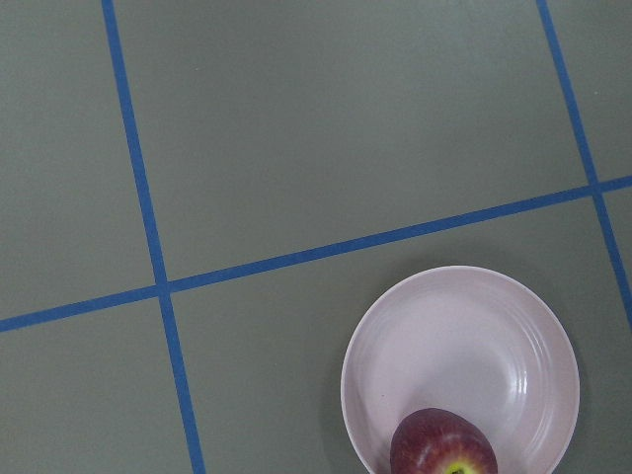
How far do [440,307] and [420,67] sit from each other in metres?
0.223

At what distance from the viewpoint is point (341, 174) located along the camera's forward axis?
0.414 meters

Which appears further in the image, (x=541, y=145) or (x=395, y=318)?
(x=541, y=145)

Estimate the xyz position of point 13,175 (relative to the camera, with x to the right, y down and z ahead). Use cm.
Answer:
(-26.2, -5.5, 39.5)

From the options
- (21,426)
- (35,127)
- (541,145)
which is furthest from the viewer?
(541,145)

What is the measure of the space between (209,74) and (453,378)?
1.136 ft

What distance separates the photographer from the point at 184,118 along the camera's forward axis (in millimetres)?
410

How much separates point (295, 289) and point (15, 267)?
0.784ft

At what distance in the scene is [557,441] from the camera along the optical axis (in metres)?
0.383

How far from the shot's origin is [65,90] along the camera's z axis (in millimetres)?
406

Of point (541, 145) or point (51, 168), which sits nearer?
point (51, 168)

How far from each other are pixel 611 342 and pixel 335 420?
260mm

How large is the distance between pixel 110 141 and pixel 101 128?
0.014m

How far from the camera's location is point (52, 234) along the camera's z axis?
39.3 cm

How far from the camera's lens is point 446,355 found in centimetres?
39.8

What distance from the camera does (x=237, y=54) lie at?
419 millimetres

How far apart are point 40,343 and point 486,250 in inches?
15.51

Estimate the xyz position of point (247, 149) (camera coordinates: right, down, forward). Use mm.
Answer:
(-62, -80, 411)

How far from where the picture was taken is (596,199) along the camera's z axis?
427 mm

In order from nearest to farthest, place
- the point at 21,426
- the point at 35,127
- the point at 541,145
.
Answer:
1. the point at 21,426
2. the point at 35,127
3. the point at 541,145

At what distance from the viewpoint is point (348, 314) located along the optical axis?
402 millimetres

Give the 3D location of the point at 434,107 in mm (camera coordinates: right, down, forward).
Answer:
(111, -123, 426)
